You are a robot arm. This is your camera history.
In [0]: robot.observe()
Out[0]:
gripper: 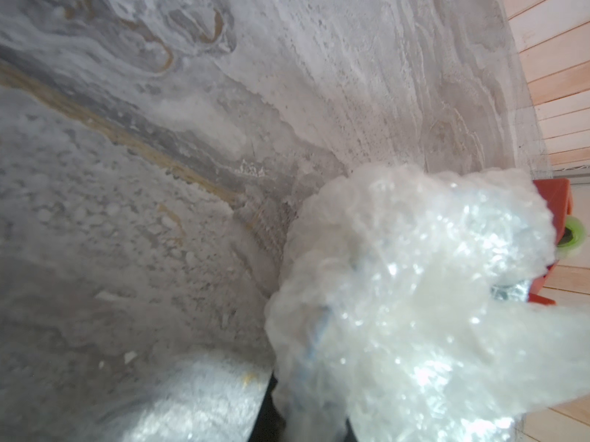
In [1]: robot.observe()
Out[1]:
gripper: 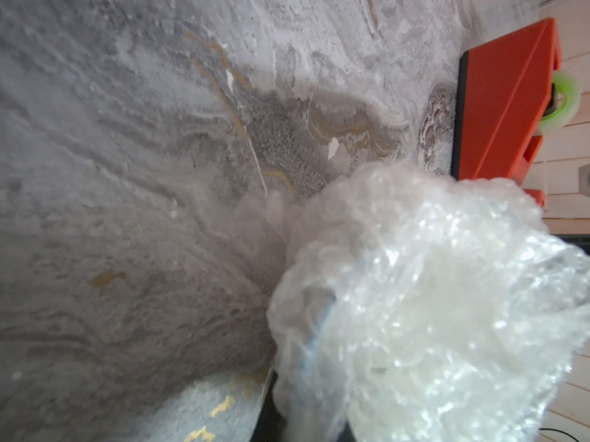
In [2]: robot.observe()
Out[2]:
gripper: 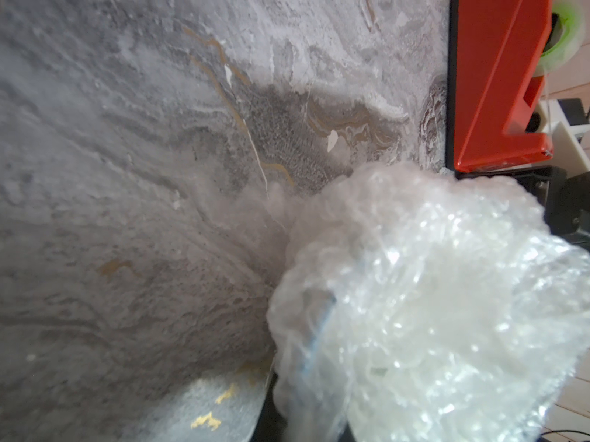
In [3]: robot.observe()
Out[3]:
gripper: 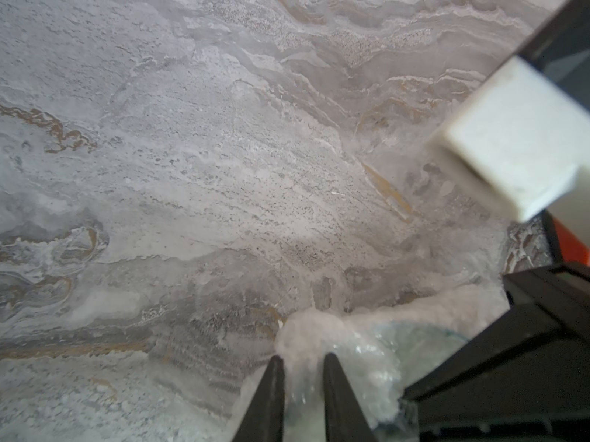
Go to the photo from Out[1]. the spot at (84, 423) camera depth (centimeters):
7.7
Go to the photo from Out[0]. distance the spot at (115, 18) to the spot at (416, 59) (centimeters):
19.5
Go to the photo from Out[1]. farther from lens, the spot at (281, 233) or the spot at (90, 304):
spot at (281, 233)
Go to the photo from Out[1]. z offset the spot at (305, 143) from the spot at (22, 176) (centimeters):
5.8
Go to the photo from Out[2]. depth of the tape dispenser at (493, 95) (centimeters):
20.8
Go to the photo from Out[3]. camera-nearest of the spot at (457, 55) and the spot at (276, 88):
spot at (276, 88)
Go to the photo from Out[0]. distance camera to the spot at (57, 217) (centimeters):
7.7
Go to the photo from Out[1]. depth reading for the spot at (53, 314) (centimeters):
7.2
